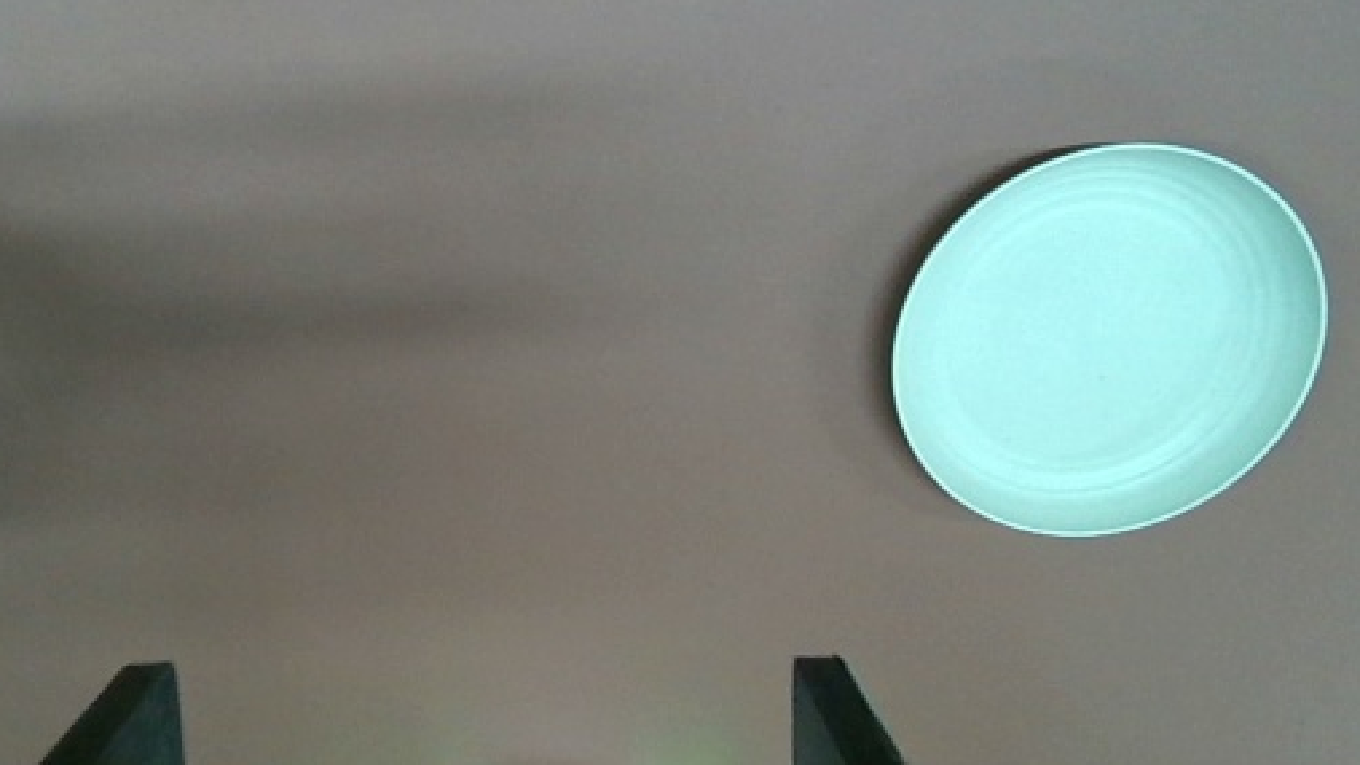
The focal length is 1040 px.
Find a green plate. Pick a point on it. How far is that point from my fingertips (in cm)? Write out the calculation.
Where the fingertips would meet: at (488, 677), depth ≈ 16.4 cm
Green plate: at (1114, 328), depth ≈ 56.2 cm
Forward = object depth − fingertip depth = 56.2 − 16.4 = 39.8 cm
Right of the fingertips ≈ 31.4 cm
Down from the fingertips ≈ -4.4 cm
Distance = √(forward² + right² + down²) = √(39.8² + 31.4² + (-4.4)²) = 50.9 cm
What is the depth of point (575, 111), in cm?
54.4
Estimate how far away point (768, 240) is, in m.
0.561
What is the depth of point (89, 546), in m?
0.649
